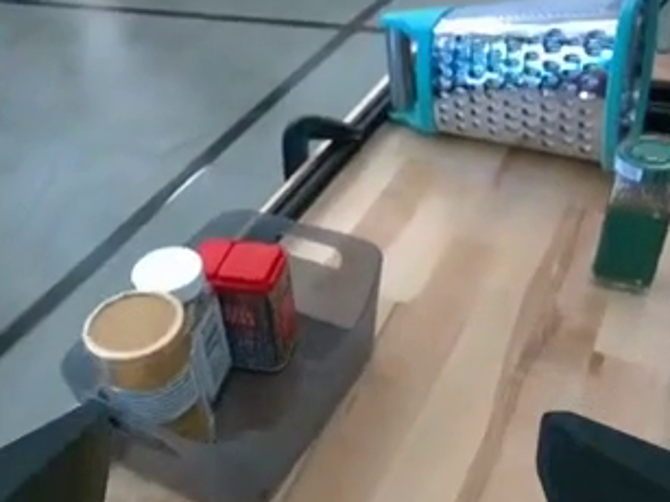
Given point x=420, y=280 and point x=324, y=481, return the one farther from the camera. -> point x=420, y=280
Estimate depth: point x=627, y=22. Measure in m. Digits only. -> 0.586
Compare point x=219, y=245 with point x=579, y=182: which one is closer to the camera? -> point x=219, y=245
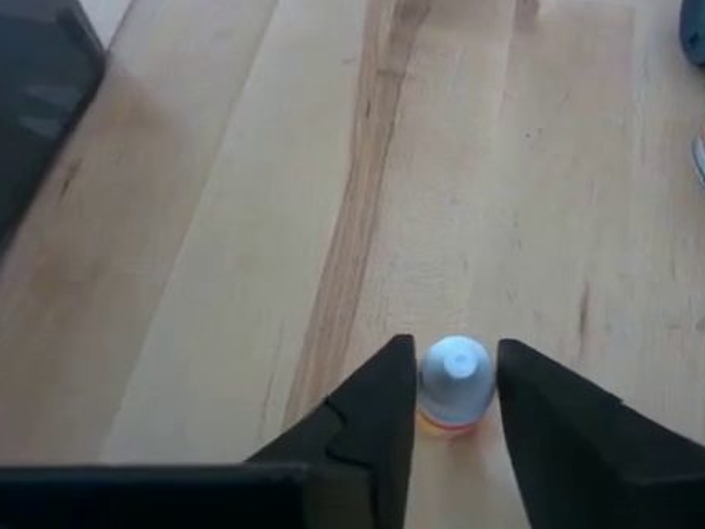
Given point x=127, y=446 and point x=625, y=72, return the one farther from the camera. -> point x=625, y=72
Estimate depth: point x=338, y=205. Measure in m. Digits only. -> 0.162
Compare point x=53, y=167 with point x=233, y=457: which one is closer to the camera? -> point x=233, y=457
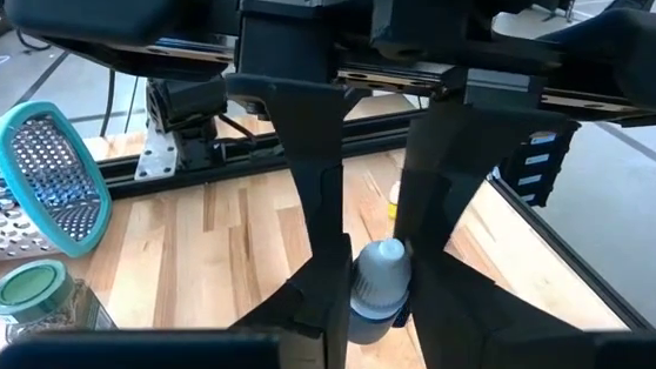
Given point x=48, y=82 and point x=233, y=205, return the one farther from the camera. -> point x=48, y=82
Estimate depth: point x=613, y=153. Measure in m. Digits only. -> 1.926
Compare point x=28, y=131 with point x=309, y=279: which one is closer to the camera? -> point x=309, y=279
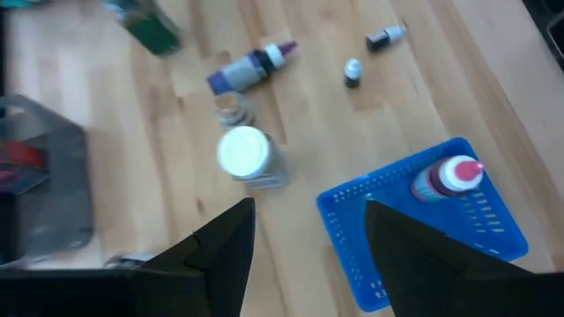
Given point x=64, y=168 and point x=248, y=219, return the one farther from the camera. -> point x=64, y=168
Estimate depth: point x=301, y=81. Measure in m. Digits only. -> 0.367
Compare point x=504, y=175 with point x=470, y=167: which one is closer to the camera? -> point x=470, y=167
